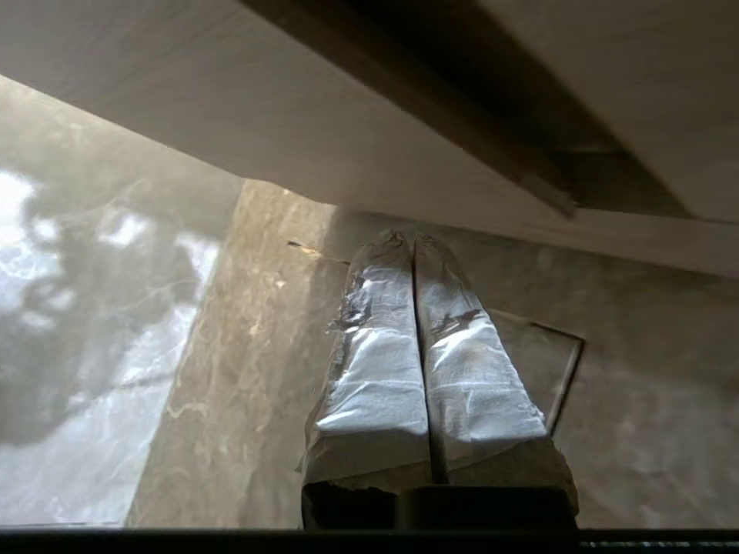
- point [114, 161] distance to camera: 49.2 cm
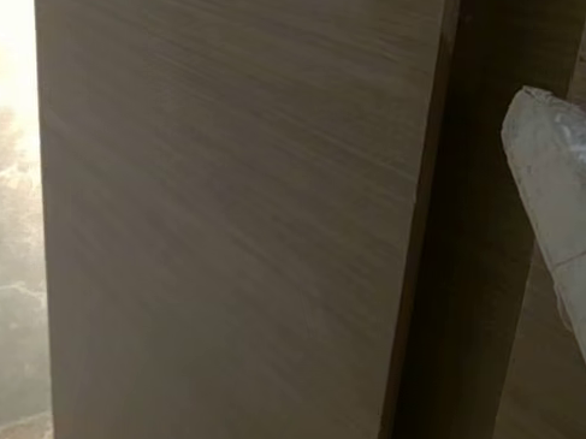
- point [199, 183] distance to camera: 27.5 cm
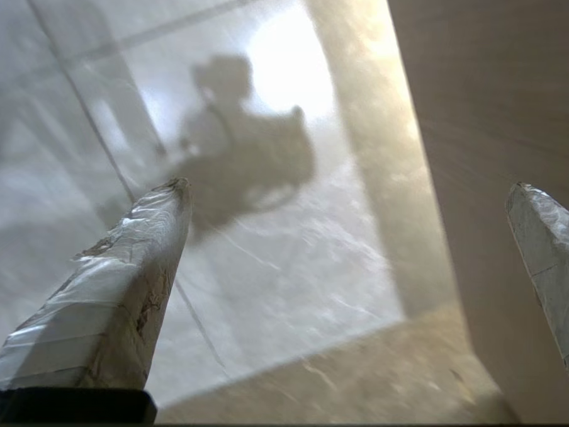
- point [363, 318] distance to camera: 71.6 cm
